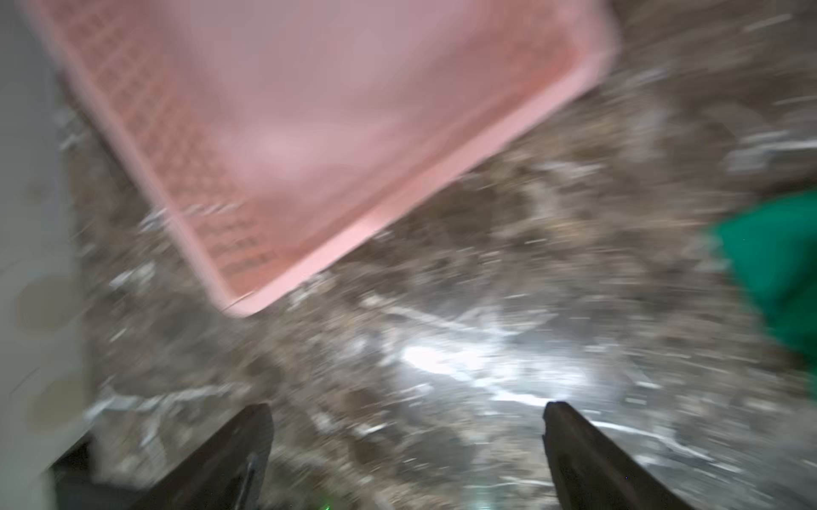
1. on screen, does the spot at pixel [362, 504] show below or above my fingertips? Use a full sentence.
In the camera image, the spot at pixel [362, 504] is below the fingertips.
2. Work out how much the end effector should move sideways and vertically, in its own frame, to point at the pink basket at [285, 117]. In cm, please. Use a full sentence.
To line the gripper up with the pink basket at [285, 117] in its own frame, it should move 10.0 cm to the left and 7.6 cm up.
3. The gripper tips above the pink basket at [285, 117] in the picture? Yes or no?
No.
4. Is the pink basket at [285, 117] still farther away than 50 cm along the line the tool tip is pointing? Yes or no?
No
